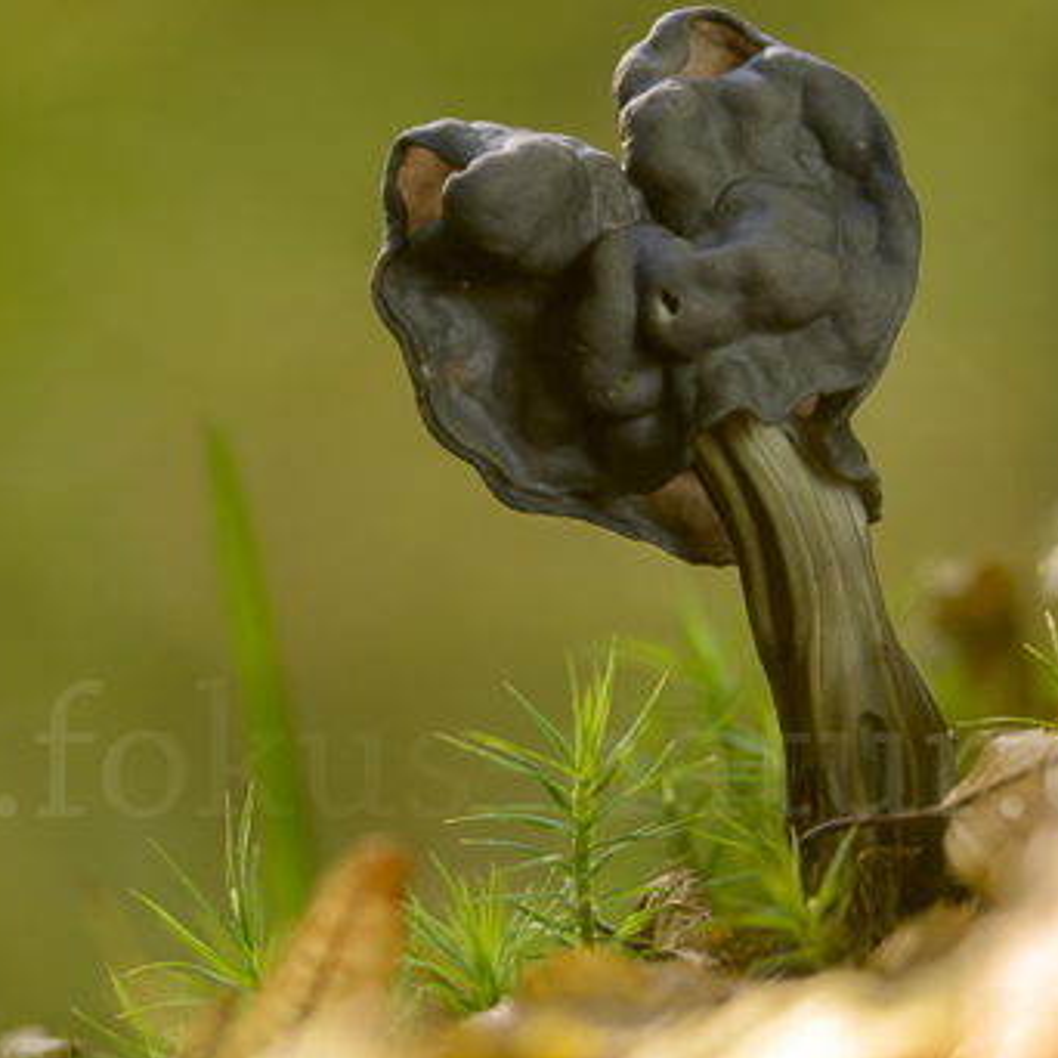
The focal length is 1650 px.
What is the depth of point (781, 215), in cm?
11.9
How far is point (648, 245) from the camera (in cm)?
11.8
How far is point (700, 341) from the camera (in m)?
0.117
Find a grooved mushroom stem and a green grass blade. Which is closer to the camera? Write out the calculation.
Grooved mushroom stem: at (830, 648), depth ≈ 12.1 cm
Green grass blade: at (264, 694), depth ≈ 15.2 cm
Comparison: 12.1 < 15.2
Answer: grooved mushroom stem
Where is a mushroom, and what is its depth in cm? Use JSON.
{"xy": [694, 363], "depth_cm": 11.9}
